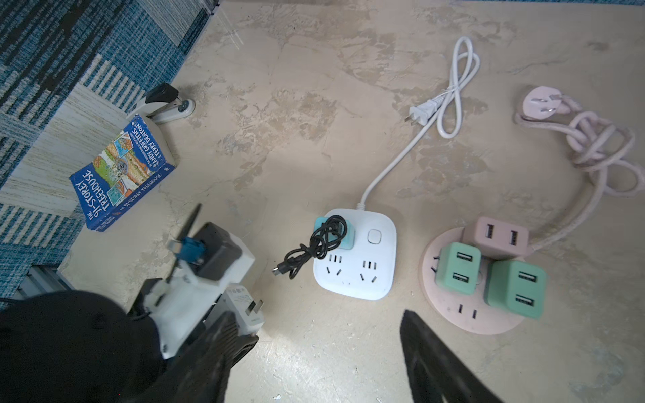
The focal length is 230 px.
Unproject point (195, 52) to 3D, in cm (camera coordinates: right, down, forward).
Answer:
(-29.7, -32.8, 54.5)

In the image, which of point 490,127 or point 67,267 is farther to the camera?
point 67,267

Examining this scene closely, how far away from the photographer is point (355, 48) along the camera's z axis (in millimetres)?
410

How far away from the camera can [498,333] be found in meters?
0.22

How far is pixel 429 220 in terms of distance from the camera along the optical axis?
292 mm

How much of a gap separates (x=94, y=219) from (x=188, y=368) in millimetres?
537

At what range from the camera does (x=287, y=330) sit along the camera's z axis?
0.986 feet

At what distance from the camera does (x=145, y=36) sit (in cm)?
53.3

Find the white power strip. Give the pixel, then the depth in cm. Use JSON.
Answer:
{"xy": [363, 275], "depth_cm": 26.8}

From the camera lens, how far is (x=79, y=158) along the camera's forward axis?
0.49m

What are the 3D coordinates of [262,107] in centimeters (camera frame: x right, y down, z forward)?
(-10.7, -16.2, 43.1)

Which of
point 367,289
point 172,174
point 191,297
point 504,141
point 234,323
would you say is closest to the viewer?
point 234,323

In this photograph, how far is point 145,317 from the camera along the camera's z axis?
0.612 ft

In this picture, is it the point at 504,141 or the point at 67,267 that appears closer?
the point at 504,141

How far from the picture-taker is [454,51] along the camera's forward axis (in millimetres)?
332

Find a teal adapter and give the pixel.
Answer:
[348,240]

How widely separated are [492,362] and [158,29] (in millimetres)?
851

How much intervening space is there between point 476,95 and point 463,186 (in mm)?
132

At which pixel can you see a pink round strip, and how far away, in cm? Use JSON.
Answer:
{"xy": [471, 314], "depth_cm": 22.9}

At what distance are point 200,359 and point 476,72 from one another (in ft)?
1.43
